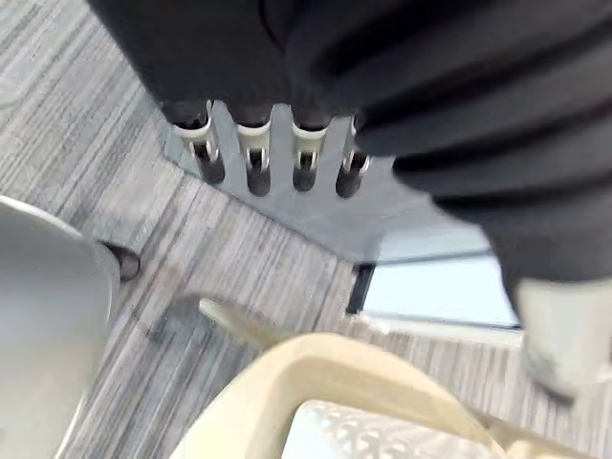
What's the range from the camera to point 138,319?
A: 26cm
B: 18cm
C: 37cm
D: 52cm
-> D
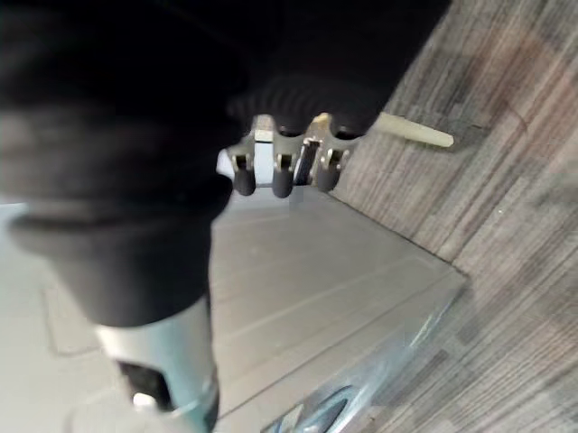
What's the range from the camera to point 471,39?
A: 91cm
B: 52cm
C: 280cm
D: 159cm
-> B
